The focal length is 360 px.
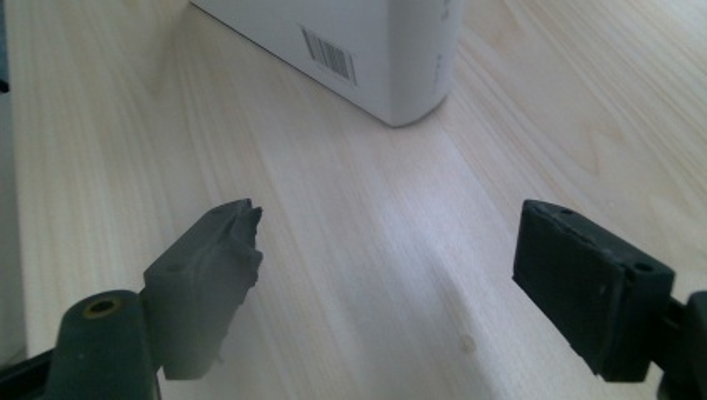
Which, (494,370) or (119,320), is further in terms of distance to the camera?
(494,370)

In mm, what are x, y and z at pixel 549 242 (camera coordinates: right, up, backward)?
(45, -10, -83)

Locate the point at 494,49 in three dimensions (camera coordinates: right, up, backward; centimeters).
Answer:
(7.3, 7.8, -18.6)

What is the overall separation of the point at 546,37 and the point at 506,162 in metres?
0.081

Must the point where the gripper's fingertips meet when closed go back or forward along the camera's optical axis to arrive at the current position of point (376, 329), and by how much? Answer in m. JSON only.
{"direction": "forward", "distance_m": 0.022}

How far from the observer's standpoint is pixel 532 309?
5.31 inches

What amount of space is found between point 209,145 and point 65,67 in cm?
10.0

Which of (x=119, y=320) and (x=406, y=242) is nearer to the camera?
(x=119, y=320)

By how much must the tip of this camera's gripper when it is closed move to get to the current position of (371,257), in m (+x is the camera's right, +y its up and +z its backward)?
(-0.002, -0.017, -0.033)

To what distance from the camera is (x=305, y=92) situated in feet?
0.590

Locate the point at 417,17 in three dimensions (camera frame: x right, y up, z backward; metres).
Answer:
(0.022, 0.061, -0.121)

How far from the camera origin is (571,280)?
0.077 meters

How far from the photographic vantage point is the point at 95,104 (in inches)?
7.16

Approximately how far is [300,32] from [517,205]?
0.118 metres

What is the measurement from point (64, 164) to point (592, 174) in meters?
0.240

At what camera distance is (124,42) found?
19.8 centimetres

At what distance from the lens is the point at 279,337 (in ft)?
0.442

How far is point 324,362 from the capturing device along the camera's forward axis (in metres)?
0.131

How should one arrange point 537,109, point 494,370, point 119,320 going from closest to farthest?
1. point 119,320
2. point 494,370
3. point 537,109

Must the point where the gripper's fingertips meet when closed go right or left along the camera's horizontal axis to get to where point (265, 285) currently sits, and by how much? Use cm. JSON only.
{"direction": "left", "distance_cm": 4.3}

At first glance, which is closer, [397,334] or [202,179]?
[397,334]

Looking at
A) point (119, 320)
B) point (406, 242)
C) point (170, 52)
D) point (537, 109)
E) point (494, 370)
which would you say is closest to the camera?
point (119, 320)

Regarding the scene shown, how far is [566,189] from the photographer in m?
0.154

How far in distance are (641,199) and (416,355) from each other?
115 mm

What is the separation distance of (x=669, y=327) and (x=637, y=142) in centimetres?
13.1

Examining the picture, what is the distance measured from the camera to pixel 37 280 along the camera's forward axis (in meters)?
0.147

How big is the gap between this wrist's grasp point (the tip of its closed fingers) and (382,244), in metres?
0.037
